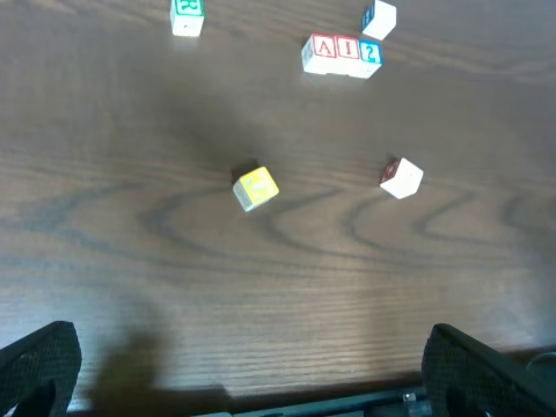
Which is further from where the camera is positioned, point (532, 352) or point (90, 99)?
point (532, 352)

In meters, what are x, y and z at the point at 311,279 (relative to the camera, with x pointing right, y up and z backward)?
(0.033, -0.073, -0.388)

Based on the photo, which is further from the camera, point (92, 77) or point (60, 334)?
point (92, 77)

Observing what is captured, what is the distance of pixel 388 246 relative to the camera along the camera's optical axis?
16.97 inches

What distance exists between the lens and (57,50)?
35.0 cm

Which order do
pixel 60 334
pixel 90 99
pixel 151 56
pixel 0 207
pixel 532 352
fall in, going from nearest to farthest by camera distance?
pixel 60 334
pixel 0 207
pixel 90 99
pixel 151 56
pixel 532 352

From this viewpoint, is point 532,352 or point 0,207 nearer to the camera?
point 0,207

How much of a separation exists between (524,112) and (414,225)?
0.907ft

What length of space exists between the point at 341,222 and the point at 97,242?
247 millimetres

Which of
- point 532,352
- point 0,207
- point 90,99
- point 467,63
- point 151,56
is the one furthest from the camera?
point 467,63

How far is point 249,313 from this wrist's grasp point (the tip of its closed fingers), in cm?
27.2

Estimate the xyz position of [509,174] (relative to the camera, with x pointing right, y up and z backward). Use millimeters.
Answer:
(307, 45, -525)

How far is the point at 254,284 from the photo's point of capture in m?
0.37

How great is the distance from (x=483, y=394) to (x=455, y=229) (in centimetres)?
43.1

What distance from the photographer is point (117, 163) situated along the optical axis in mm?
346

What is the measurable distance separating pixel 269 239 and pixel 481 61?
426 millimetres

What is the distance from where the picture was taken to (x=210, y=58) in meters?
0.41

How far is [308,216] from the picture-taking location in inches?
15.93

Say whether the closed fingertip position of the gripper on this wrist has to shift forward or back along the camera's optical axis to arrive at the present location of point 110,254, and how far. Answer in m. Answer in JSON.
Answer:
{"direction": "forward", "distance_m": 0.232}

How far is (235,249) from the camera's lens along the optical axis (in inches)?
14.48

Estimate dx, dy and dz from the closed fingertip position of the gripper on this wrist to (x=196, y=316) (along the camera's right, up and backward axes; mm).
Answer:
(-67, -66, -245)

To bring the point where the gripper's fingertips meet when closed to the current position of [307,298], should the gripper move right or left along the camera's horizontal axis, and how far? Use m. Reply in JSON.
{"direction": "right", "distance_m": 0.037}

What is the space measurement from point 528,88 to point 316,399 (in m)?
0.54

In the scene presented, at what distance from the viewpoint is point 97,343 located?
0.31m

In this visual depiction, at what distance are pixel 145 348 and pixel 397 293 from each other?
0.877ft

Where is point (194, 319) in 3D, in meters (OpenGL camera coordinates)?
(-0.077, -0.101, -0.339)

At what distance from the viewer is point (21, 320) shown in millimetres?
290
